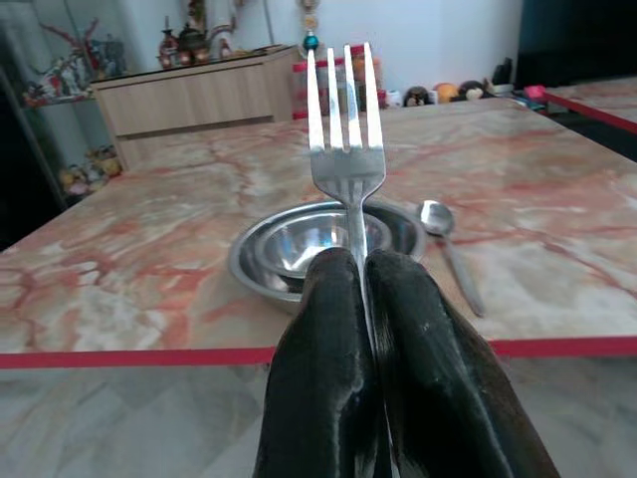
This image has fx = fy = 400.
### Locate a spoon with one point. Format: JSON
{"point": [444, 234]}

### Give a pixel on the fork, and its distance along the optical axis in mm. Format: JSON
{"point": [348, 170], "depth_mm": 127}

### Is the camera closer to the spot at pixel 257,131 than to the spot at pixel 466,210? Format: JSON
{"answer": false}

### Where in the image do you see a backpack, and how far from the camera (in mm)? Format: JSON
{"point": null, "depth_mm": null}

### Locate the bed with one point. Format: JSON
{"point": null}

